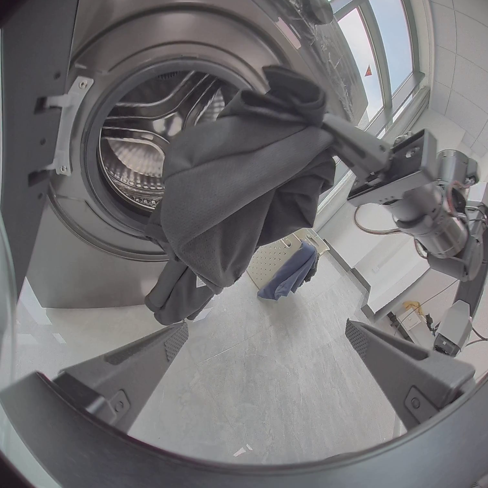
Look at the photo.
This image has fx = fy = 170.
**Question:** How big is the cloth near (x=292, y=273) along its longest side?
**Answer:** The longest measurement of the cloth near (x=292, y=273) is around 12.5 inches.

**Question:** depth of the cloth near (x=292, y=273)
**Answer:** Along the camera's viewing axis, the cloth near (x=292, y=273) is 29.0 inches out.

